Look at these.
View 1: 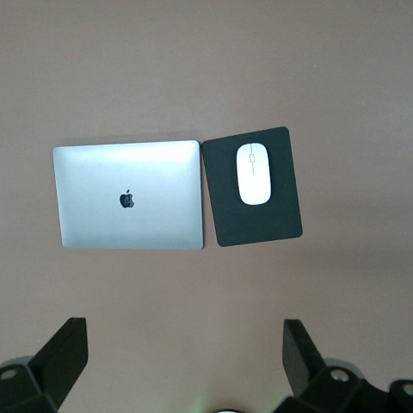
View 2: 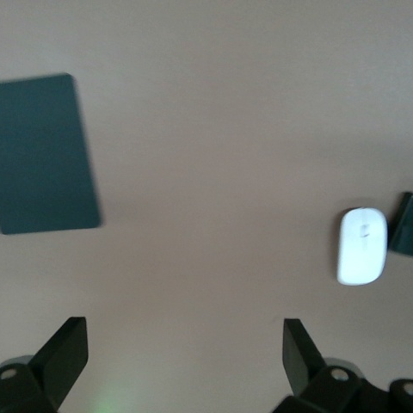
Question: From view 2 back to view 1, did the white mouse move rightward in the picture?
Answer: No.

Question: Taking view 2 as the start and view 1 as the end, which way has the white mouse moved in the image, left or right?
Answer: Left.

